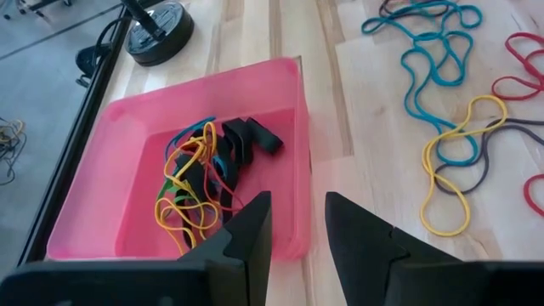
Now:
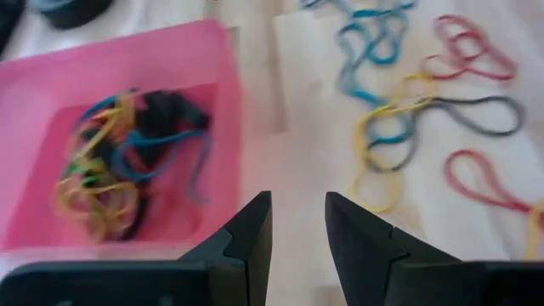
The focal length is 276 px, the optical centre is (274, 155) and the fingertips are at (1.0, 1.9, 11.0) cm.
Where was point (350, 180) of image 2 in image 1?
[420, 202]
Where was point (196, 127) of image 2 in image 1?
[270, 151]
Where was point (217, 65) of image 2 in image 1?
[287, 95]
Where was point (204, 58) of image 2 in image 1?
[275, 88]
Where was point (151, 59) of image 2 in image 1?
[229, 92]
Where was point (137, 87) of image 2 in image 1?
[216, 116]
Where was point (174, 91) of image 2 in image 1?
[249, 117]
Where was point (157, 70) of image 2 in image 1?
[233, 100]
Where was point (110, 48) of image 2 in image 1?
[192, 87]
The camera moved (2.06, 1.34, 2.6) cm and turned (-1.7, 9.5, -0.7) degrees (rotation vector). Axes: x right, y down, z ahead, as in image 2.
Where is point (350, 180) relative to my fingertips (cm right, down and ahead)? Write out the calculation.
In image 1: (420, 202)
Lens distortion: small, but the shift is too small to rely on once the turn is undone
Estimated depth ≈ 21.8 cm
Right of the camera = (x − centre x) × depth ÷ focal length = (350 − 274) × 21.8 ÷ 276 = 6.0 cm
Down from the camera = (y − centre y) × depth ÷ focal length = (180 − 155) × 21.8 ÷ 276 = 2.0 cm
From the fingertips = (right, down, depth) − fingertips = (6.0, 2.0, 21.8) − (1.0, 1.9, 11.0) = (5.0, 0.1, 10.8) cm
Between the fingers? no
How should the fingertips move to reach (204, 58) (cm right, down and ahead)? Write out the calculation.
In image 1: (275, 88)
Lens distortion: small
Without the rotation = (275, 88) rotated by (1.7, -9.5, 0.7) degrees = (230, 78)
Shift in x = 230 − 204 = 26 px
Pixels from centre = 230 − 274 = -44 px
Depth = (focal length × move right − pixels from centre × move ahead) ÷ shift = (276 × 2.06 − (-44) × 2.6) ÷ 26 = (568.56 − (-114.4)) ÷ 26 = 682.96 ÷ 26 = 26.3 cm
Right of the camera = (x − centre x) × depth ÷ focal length = (204 − 274) × 26.3 ÷ 276 = -6.7 cm
Down from the camera = (y − centre y) × depth ÷ focal length = (58 − 155) × 26.3 ÷ 276 = -9.2 cm
From the fingertips = (right, down, depth) − fingertips = (-6.7, -9.2, 26.3) − (1.0, 1.9, 11.0) = (-7.7, -11.1, 15.3) cm
Between the fingers? no
